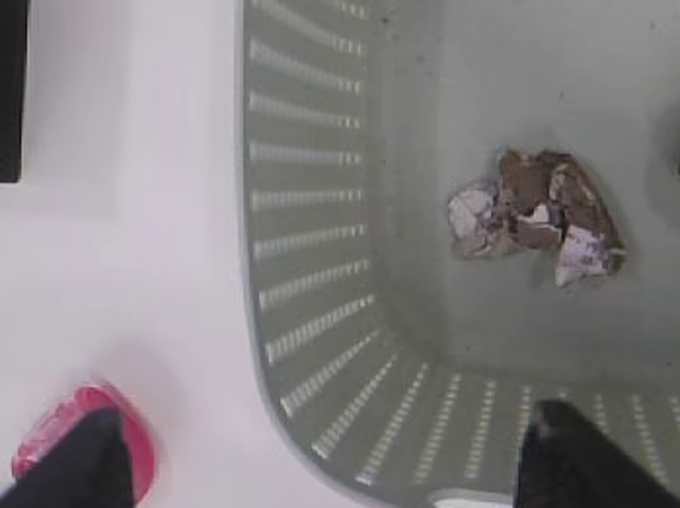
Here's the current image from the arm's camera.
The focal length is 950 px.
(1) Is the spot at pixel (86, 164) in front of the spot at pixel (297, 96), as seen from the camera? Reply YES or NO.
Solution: NO
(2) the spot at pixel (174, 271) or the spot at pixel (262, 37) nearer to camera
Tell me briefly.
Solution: The spot at pixel (262, 37).
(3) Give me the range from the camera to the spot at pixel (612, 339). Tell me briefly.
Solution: 11.0 in, roughly.
